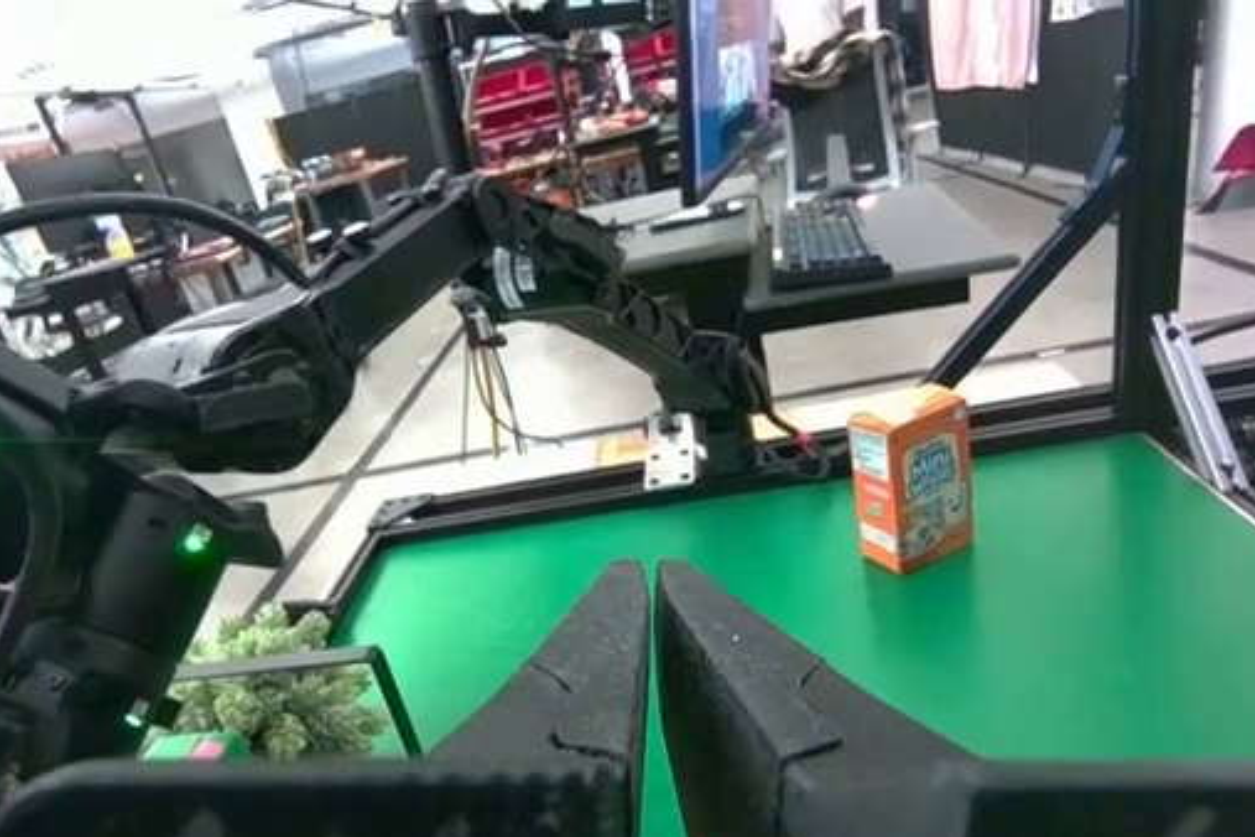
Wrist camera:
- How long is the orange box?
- 133 mm
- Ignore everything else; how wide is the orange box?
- 85 mm
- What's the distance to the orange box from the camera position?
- 558 mm
